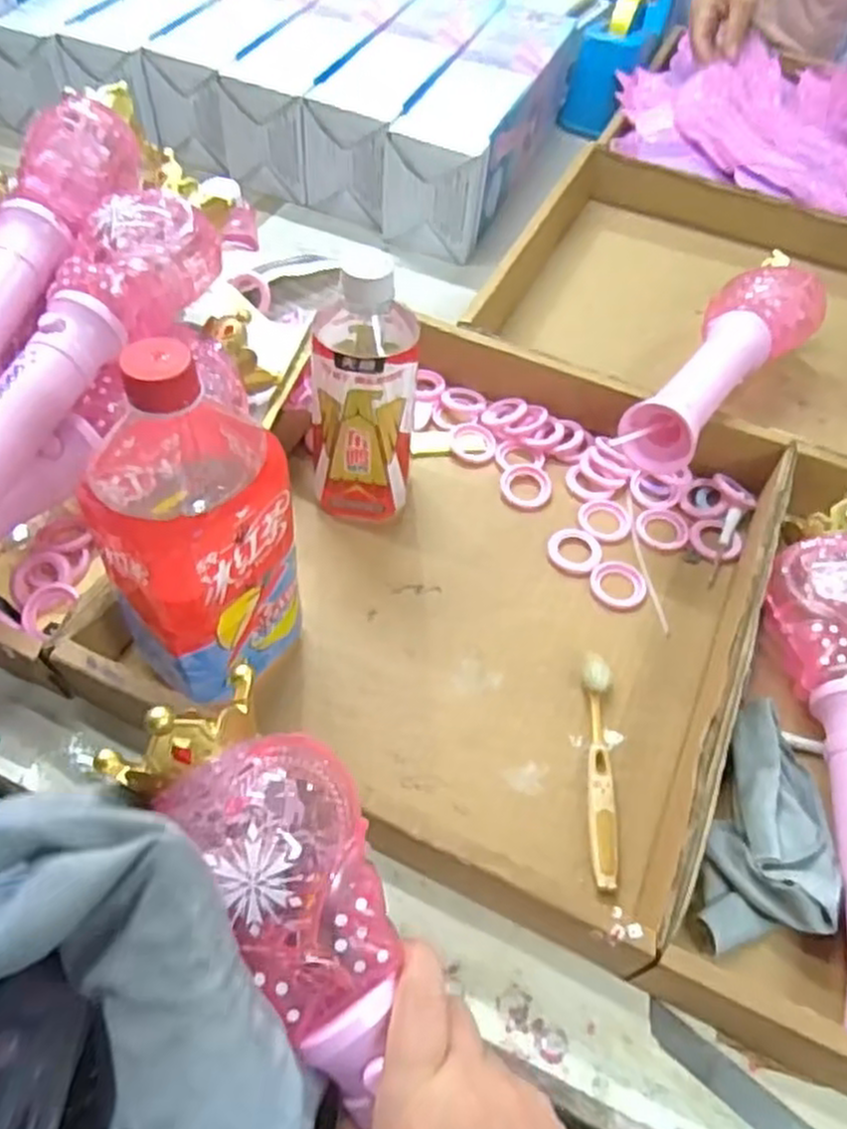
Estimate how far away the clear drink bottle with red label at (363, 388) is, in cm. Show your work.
Edge pixels: (372, 251), (353, 521)
Physical span across the line of sight ≈ 17.5 cm
Apparent span = √((372 − 353)² + (521 − 251)²) = 271 px
Focal length ≈ 780 px
Distance = focal length × physical span / apparent span = 780 × 17.5 / 271 = 50.4 cm
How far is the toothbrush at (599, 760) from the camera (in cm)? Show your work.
Edge pixels: (596, 655), (605, 894)
Physical span across the line of sight ≈ 13.8 cm
Apparent span = √((605 − 596)² + (894 − 655)²) = 239 px
Distance = focal length × physical span / apparent span = 780 × 13.8 / 239 = 45.0 cm
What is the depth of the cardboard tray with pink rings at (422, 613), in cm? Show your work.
Edge pixels: (74, 617), (685, 917)
Physical span across the line of sight ≈ 45.2 cm
Apparent span = √((685 − 74)² + (917 − 617)²) = 681 px
Distance = focal length × physical span / apparent span = 780 × 45.2 / 681 = 51.8 cm
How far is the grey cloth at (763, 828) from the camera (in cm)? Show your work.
Edge pixels: (755, 699), (798, 933)
Physical span across the line of sight ≈ 12.9 cm
Apparent span = √((798 − 755)² + (933 − 699)²) = 238 px
Distance = focal length × physical span / apparent span = 780 × 12.9 / 238 = 42.3 cm
